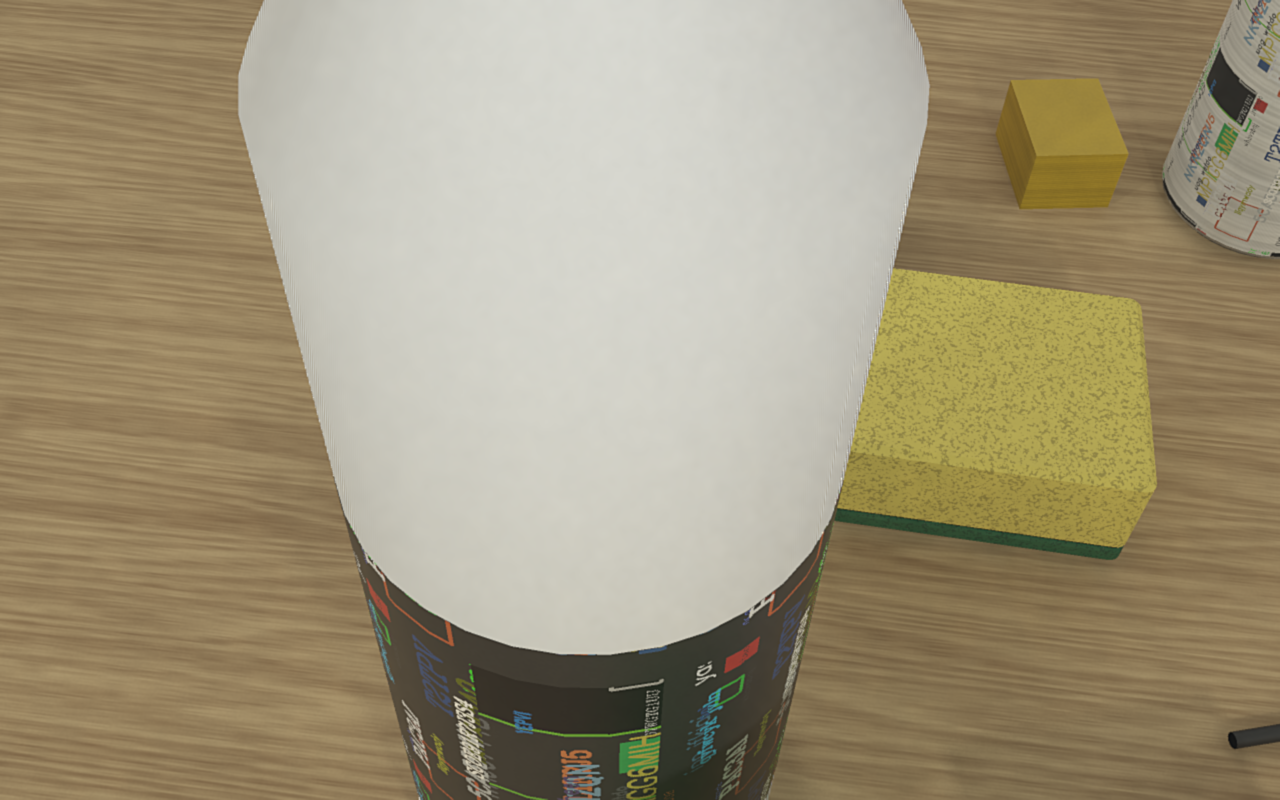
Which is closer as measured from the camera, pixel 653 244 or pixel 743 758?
pixel 653 244

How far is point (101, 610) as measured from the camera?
1.282ft

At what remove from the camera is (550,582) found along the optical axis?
0.196 m

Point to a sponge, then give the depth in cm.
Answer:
(1004,417), 39.2 cm

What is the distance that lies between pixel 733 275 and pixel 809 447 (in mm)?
46

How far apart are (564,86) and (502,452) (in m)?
0.051

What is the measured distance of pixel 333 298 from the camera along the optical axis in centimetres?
16.7

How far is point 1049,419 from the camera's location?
0.392 m

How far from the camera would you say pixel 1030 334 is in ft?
1.349

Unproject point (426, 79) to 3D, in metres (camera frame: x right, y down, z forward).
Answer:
(-0.022, -0.033, 0.145)

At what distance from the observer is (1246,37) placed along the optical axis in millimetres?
438

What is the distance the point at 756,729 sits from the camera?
26.4 cm

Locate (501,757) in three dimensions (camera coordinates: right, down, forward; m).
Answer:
(-0.025, 0.064, 0.249)

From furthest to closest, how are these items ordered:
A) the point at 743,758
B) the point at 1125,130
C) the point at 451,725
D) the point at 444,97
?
the point at 1125,130 > the point at 743,758 > the point at 451,725 > the point at 444,97

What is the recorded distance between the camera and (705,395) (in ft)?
0.548

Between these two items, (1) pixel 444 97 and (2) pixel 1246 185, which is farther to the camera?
(2) pixel 1246 185

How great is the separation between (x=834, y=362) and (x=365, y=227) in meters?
0.063

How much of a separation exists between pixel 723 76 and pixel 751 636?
0.360ft
